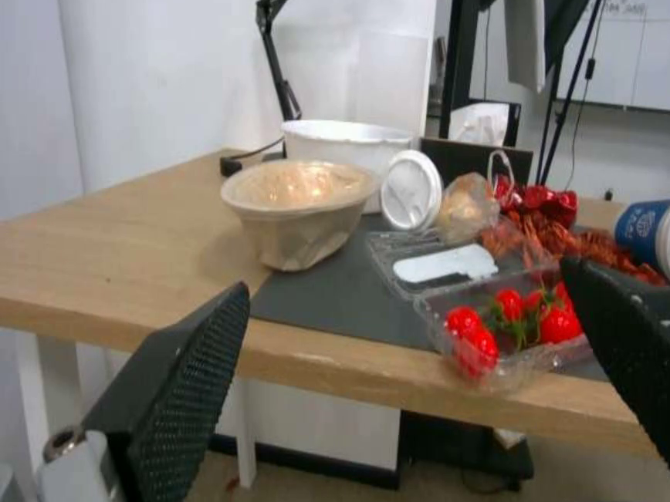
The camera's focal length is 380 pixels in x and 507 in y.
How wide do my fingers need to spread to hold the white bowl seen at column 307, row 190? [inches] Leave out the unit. 4.6
